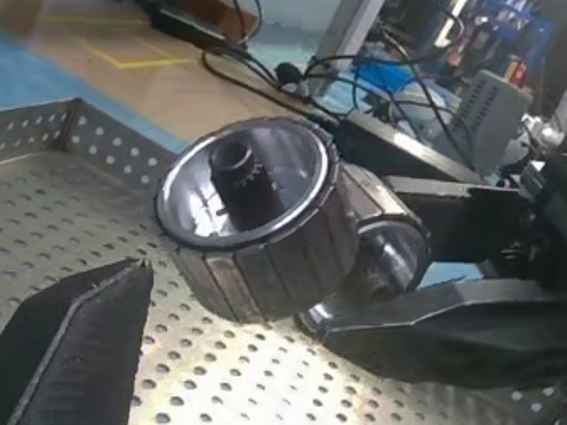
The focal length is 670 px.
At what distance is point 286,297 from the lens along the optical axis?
145mm

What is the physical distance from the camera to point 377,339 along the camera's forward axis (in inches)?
6.30

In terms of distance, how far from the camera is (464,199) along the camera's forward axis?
0.670 feet

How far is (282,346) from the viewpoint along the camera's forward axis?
362 mm

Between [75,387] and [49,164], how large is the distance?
0.377m

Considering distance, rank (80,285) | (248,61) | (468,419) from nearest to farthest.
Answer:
1. (80,285)
2. (468,419)
3. (248,61)

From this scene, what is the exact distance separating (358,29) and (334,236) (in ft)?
2.774

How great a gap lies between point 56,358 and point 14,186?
0.338 m

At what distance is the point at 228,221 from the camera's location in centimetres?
14.6

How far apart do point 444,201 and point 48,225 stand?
0.775 feet

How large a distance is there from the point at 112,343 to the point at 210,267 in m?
0.056

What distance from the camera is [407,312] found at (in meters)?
0.161

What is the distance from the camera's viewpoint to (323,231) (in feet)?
0.458

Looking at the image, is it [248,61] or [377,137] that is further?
[248,61]

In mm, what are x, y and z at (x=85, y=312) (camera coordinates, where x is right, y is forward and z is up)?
(-23, 77, -12)

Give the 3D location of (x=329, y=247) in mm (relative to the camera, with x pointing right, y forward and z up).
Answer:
(10, 142, -7)

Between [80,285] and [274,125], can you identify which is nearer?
[80,285]

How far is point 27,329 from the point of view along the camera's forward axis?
7.4cm

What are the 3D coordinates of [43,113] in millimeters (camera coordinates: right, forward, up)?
(-153, 423, 63)

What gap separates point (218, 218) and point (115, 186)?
12.25 inches

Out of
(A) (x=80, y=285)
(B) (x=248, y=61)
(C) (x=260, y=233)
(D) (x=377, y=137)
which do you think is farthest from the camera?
(B) (x=248, y=61)

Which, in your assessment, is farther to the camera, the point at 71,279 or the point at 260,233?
the point at 260,233

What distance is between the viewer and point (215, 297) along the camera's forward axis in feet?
0.493
